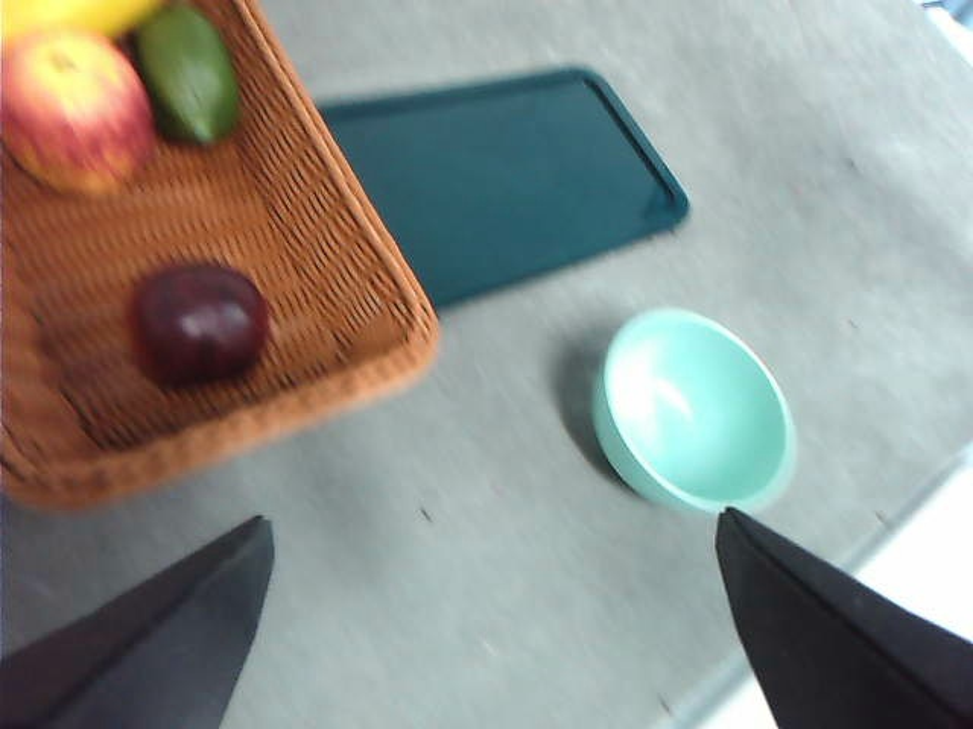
the apple near <76, 114> horizontal offset from tool tip: Left 0.20m.
the wicker basket near <268, 204> depth along approach from the fingertips: 0.31m.
finger-to-bowl near <694, 426> gap: 0.35m.
the wicker basket near <268, 204> vert. offset from the tool axis, wrist cam: Up 0.02m.
the apple near <76, 114> up/down from approach axis (gripper frame): Up 0.07m.
